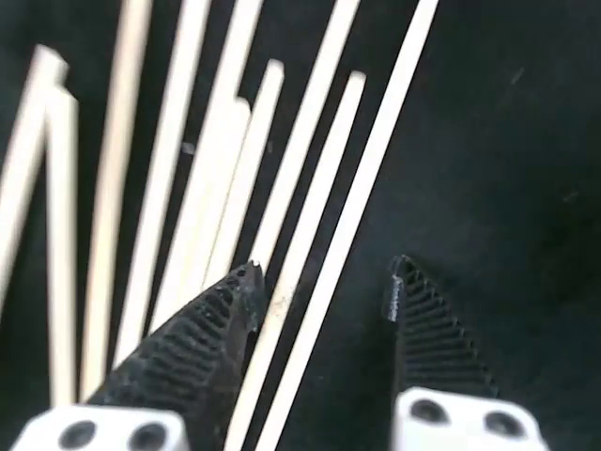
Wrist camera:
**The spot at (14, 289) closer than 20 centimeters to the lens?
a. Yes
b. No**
a

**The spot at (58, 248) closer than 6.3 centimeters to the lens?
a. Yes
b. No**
b

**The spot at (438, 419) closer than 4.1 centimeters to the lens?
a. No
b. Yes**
a

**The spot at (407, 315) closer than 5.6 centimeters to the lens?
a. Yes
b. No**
b

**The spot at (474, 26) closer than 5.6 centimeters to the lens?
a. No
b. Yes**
a

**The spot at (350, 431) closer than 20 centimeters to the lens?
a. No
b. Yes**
b

